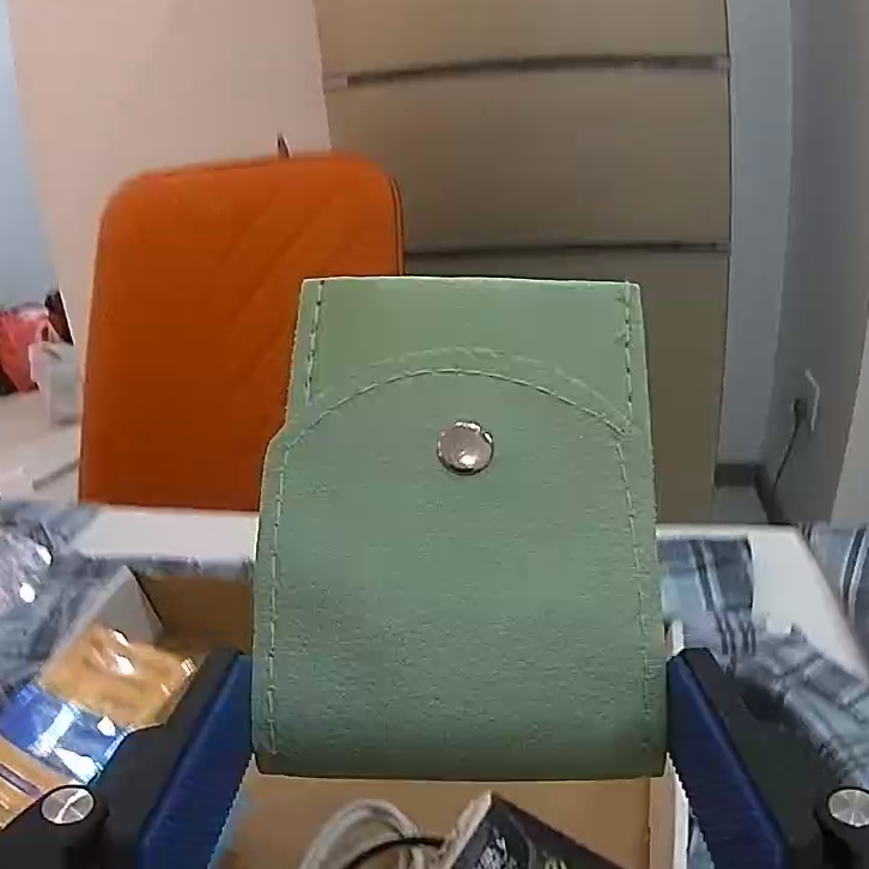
the green pouch - width (cm): 7
